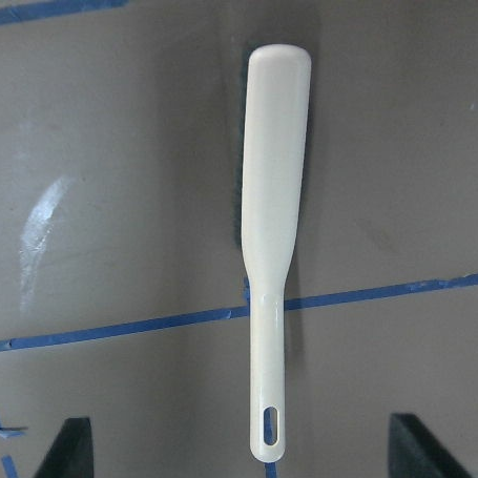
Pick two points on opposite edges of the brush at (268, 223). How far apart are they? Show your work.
True size ≈ 27.1 cm
Edge pixels: (253, 454), (281, 44)
Apparent size = √((281 − 253)² + (454 − 44)²) = 411 px
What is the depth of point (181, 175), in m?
0.366
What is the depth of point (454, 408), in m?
0.449
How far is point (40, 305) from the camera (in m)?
0.397
